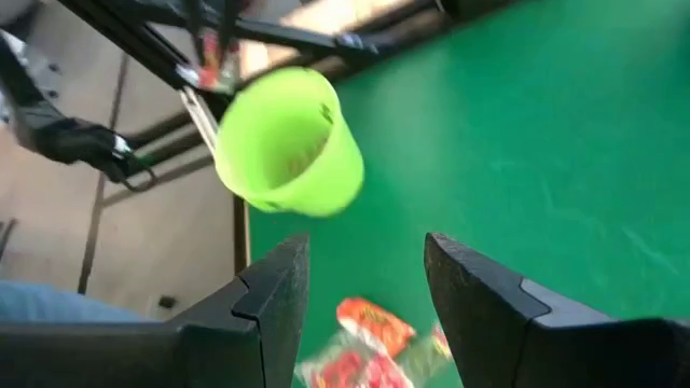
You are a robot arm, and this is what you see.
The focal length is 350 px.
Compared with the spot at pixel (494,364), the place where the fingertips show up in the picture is higher.
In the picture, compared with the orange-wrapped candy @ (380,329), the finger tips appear higher.
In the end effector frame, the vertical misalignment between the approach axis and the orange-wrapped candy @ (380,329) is 19 centimetres down.
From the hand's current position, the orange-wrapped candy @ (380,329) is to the right.
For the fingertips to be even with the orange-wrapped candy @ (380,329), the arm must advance 17 centimetres.
